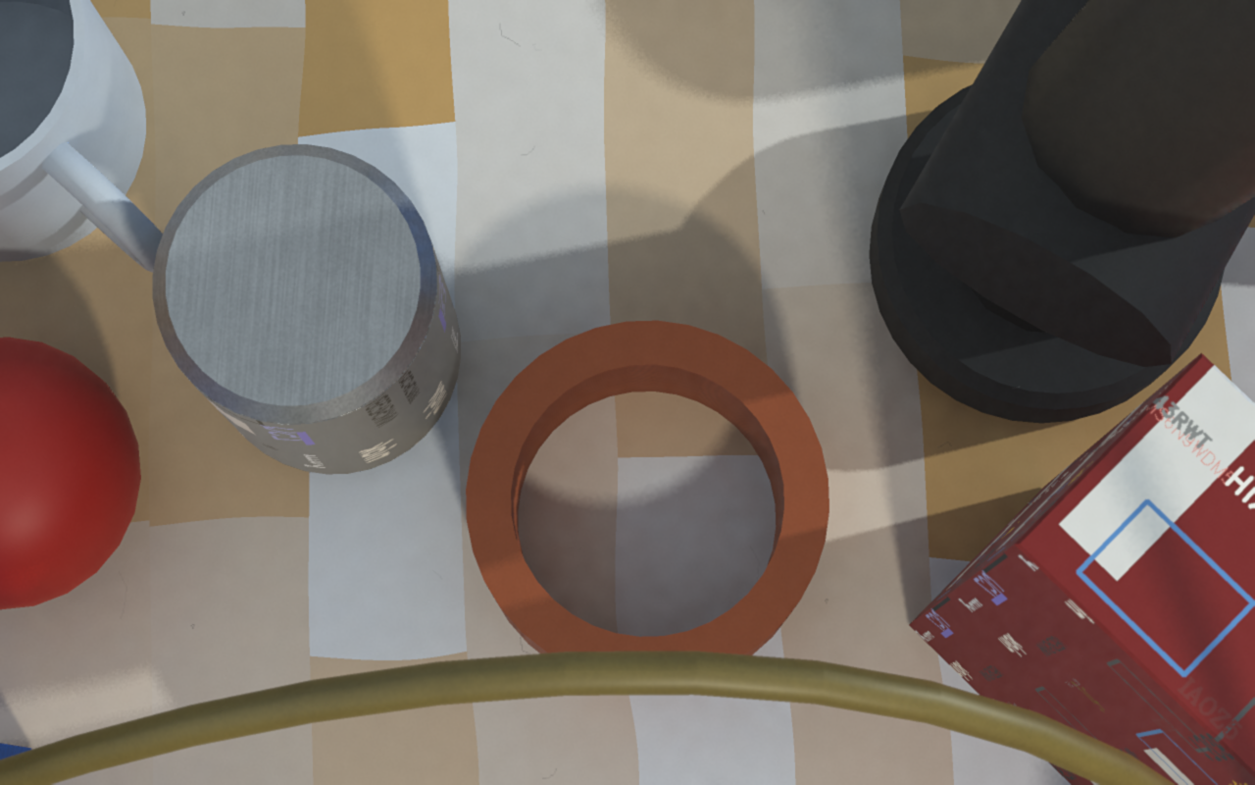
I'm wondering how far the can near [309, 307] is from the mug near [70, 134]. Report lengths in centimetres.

~9.3cm

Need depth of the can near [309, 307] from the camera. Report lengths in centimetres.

~71.9cm

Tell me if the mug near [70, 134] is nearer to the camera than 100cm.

yes

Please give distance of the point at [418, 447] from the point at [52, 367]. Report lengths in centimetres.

~11.3cm

